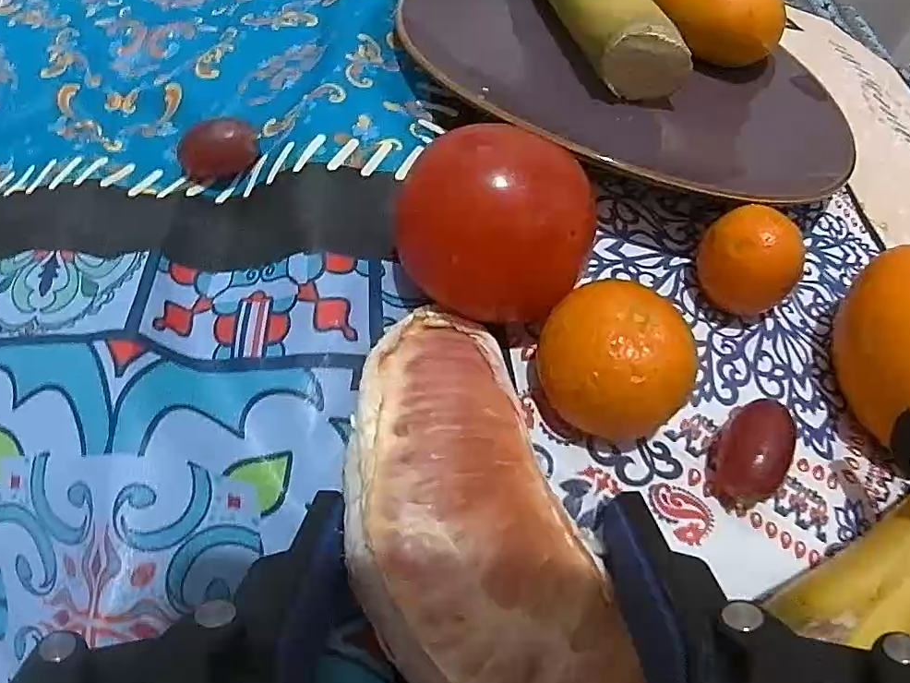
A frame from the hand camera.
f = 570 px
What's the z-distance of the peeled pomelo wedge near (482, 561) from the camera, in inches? 3.8 in
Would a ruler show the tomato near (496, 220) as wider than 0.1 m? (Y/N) N
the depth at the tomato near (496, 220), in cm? 11.7 cm
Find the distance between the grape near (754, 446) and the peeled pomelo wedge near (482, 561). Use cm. 7.1 cm
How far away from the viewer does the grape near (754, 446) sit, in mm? 122 mm
